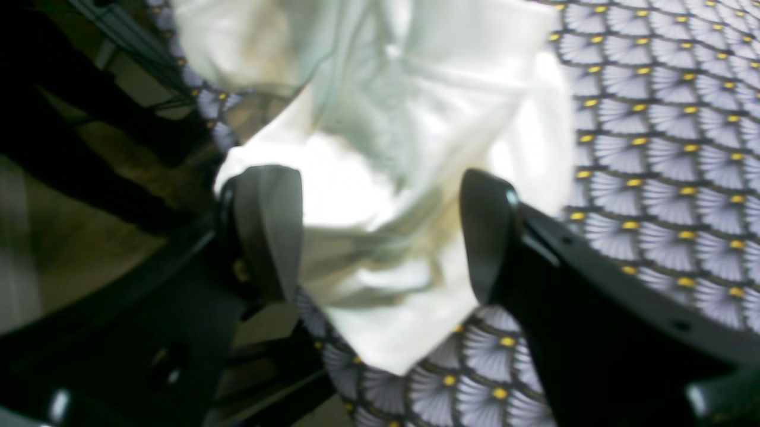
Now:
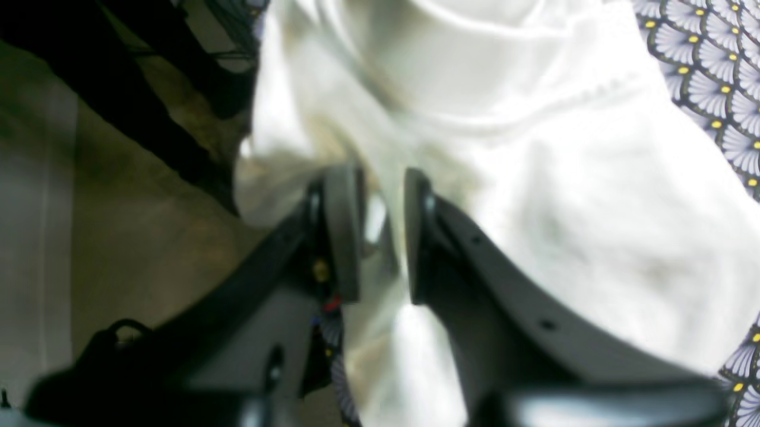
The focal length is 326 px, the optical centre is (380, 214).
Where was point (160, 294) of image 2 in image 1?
hidden
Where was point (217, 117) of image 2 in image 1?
[167, 166]
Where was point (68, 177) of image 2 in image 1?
[24, 260]
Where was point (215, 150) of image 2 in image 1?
[172, 198]
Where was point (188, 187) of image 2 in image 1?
[152, 240]
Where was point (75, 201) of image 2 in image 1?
[37, 283]
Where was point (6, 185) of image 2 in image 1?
out of view
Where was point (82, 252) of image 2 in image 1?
hidden
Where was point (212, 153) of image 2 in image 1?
[169, 200]
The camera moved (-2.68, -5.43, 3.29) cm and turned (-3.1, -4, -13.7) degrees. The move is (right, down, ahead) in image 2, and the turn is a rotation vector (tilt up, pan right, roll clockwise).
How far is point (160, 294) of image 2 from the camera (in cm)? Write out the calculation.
Match in image 1: hidden, so can't triangulate
Estimated depth ≈ 102.4 cm
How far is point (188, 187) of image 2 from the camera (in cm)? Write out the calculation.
Match in image 1: (152, 240)
Lens distortion: small
Without the rotation = (152, 240) rotated by (3.1, 4, 13.7) degrees = (186, 172)
Parallax in y = 172 - 187 = -15 px
Pixels from centre = 172 - 214 = -42 px
Depth = (focal length * move down - pixels from centre * move ahead) / parallax = (326 * (-5.43) - (-42) * 3.29) / (-15) = (-1770.18 - (-138.18)) / (-15) = -1632 / (-15) = 108.8 cm
